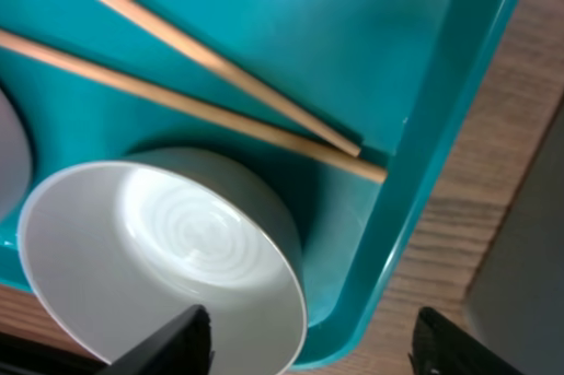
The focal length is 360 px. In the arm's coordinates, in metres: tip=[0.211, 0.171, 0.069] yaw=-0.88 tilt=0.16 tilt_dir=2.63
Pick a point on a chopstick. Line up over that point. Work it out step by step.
Chopstick: pixel (223, 118)
Going straight down, the gripper lands at: (335, 197)
Offset right in the picture ≈ -0.048 m
Offset up in the picture ≈ 0.035 m
Picture right, in the arm's axes = (cos(yaw), sin(yaw)) = (cos(-0.88), sin(-0.88)) = (0.637, -0.771)
Picture up, in the arm's axes = (-sin(yaw), cos(yaw)) = (0.771, 0.637)
Move = offset right × picture right + offset up × picture up = -0.048 × (0.637, -0.771) + 0.035 × (0.771, 0.637) = (-0.004, 0.059) m
New position = tip + move = (0.211, 0.171) + (-0.004, 0.059) = (0.207, 0.230) m
Distance to move = √((-0.004)² + 0.059²) = 0.059 m
Already lined up (within 0.02 m)? 0.059 ≥ 0.02, so no
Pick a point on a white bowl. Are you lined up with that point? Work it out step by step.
White bowl: pixel (158, 234)
Going straight down, the gripper lands at: (335, 197)
Offset right in the picture ≈ -0.090 m
Offset up in the picture ≈ -0.028 m
Picture right, in the arm's axes = (cos(yaw), sin(yaw)) = (cos(-0.88), sin(-0.88)) = (0.637, -0.771)
Picture up, in the arm's axes = (-sin(yaw), cos(yaw)) = (0.771, 0.637)
Move = offset right × picture right + offset up × picture up = -0.090 × (0.637, -0.771) + (-0.028) × (0.771, 0.637) = (-0.079, 0.052) m
New position = tip + move = (0.211, 0.171) + (-0.079, 0.052) = (0.132, 0.223) m
Distance to move = √((-0.079)² + 0.052²) = 0.095 m
Lined up (within 0.02 m)? 0.095 ≥ 0.02, so no
